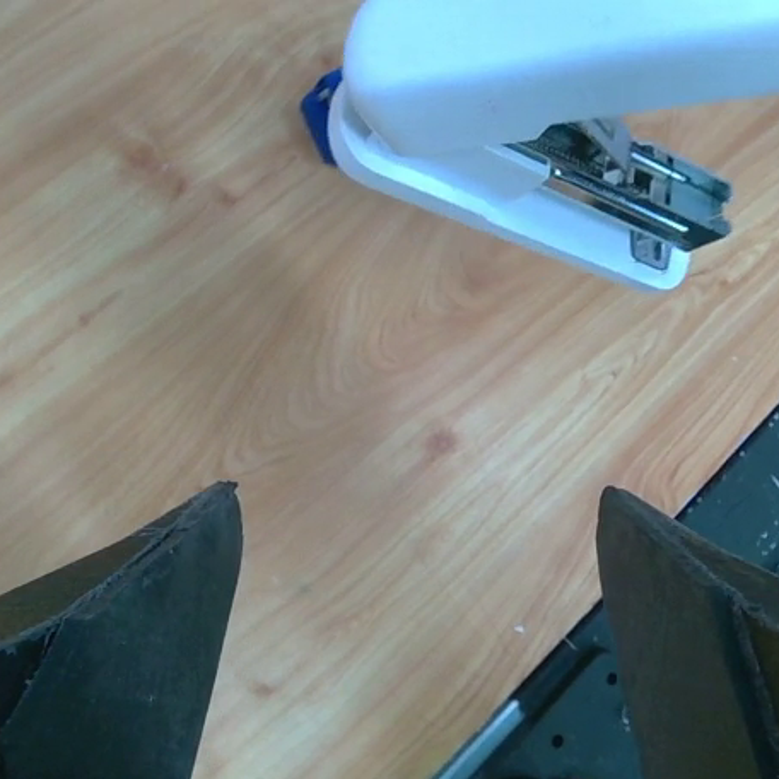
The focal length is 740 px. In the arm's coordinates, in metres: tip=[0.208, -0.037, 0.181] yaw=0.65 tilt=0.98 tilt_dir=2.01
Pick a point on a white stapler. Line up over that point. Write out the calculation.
White stapler: at (489, 89)
Spot straight below the gripper: (291, 479)
Error right in the image: about 0.003 m
Error up in the image: about 0.074 m
Image right, in the arm's axes = (cos(yaw), sin(yaw)) = (cos(0.65), sin(0.65)) = (0.796, 0.605)
Image up, in the arm's axes = (-sin(yaw), cos(yaw)) = (-0.605, 0.796)
Move = error right * image right + error up * image up = 0.003 * (0.796, 0.605) + 0.074 * (-0.605, 0.796) = (-0.042, 0.061) m
Goal = tip + move = (0.208, -0.037) + (-0.042, 0.061) = (0.166, 0.024) m
Length of the move = sqrt((-0.042)^2 + 0.061^2) = 0.074 m
Already lined up (within 0.02 m)? 0.074 >= 0.02, so no
